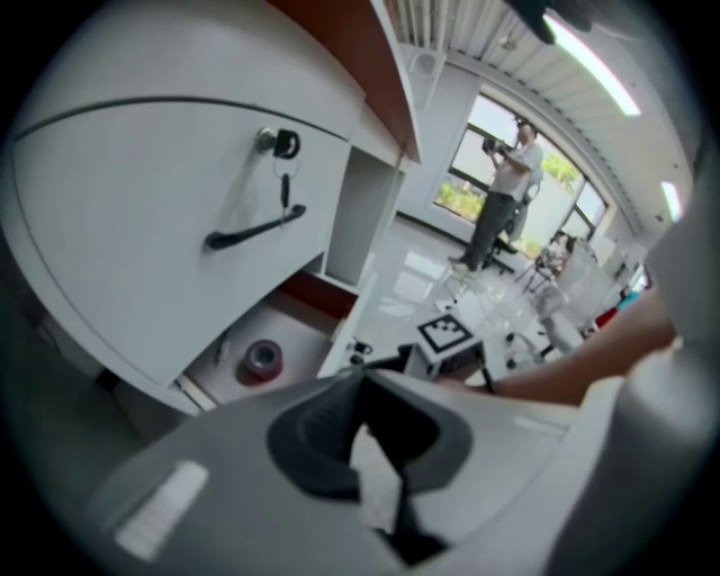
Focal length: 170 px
whats closer to the camera the point at column 501, row 278 or the point at column 304, row 197 Answer: the point at column 304, row 197
The point at column 487, row 170 and the point at column 385, row 248: which is further from the camera? Answer: the point at column 487, row 170
Can you measure the point at column 458, row 213 to the point at column 385, row 248, in metres? No need to be exact. Answer: approx. 2.2 m
Give me the depth of the point at column 435, row 279. (in metres) No need to be exact. Answer: approx. 1.4 m
In this image, which is closer: the point at column 458, row 213 or the point at column 431, row 151? Answer: the point at column 431, row 151
